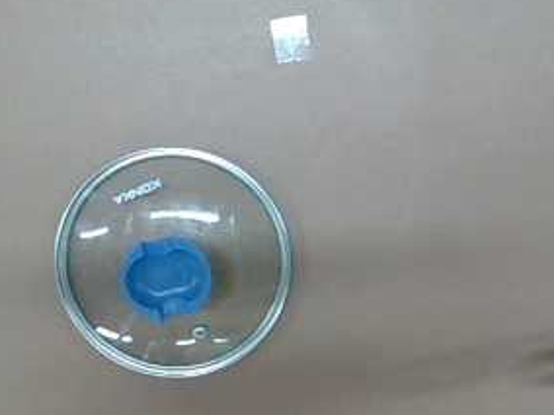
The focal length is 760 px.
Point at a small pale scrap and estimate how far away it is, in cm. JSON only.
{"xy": [293, 39], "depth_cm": 52.7}
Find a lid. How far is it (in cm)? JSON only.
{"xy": [170, 264], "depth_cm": 50.7}
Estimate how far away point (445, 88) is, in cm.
53.5
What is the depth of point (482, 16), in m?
0.525
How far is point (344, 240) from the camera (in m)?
0.556
